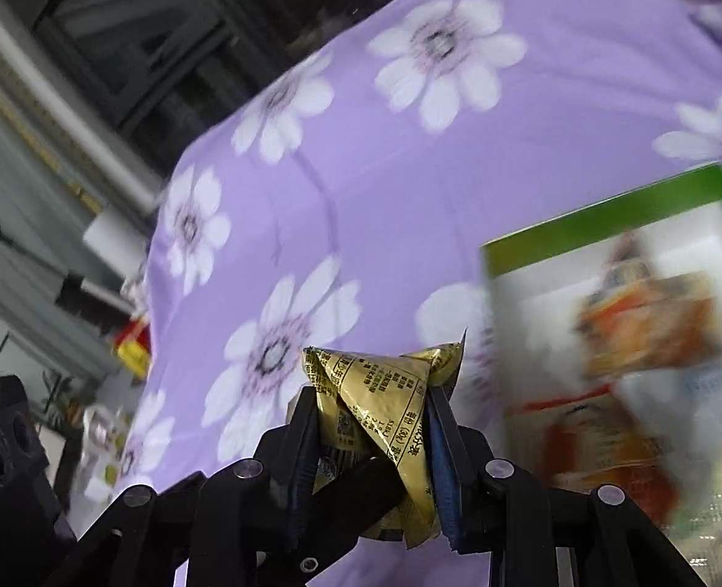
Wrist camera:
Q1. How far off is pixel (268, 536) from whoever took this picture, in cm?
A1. 6.6

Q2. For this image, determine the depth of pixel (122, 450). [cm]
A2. 82.8

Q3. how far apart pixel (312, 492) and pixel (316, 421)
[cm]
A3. 2.0

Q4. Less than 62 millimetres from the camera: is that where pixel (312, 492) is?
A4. No.

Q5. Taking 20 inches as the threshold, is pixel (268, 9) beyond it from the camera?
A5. Yes.

